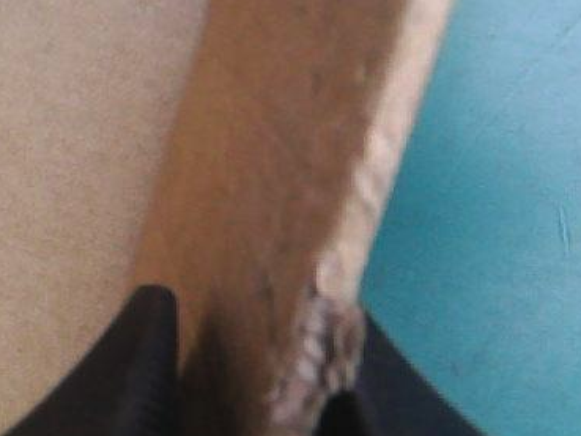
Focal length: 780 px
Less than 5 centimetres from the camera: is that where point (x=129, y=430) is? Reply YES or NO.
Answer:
NO.
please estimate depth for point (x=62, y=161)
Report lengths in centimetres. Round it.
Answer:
18 centimetres.
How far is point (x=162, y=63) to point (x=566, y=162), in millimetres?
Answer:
91 millimetres.
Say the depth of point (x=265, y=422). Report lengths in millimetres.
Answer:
90 millimetres.
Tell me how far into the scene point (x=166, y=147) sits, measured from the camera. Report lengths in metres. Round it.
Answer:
0.18 metres.
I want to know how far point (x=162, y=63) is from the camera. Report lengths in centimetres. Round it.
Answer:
17 centimetres.
